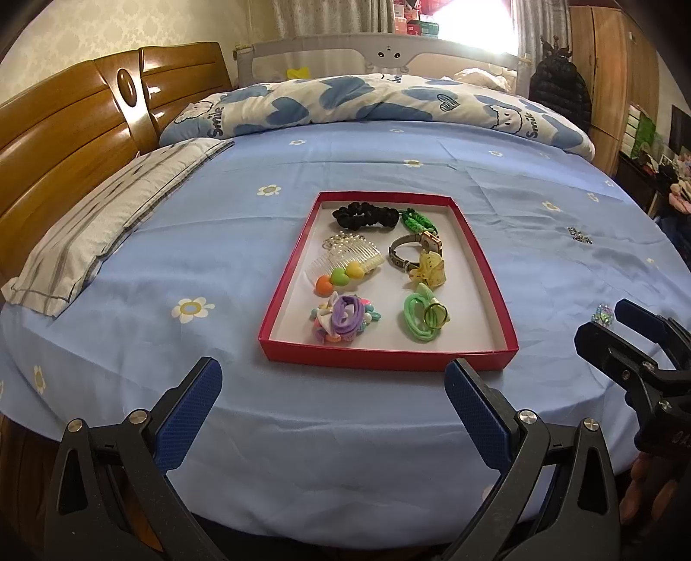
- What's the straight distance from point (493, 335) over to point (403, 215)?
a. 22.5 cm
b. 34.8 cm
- a. 22.5 cm
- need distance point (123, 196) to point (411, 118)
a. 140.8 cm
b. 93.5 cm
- b. 93.5 cm
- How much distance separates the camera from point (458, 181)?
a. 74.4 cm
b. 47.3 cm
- b. 47.3 cm
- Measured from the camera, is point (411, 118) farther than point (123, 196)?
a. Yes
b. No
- a. Yes
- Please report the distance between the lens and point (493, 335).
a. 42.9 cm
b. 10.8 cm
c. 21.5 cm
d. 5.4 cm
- c. 21.5 cm
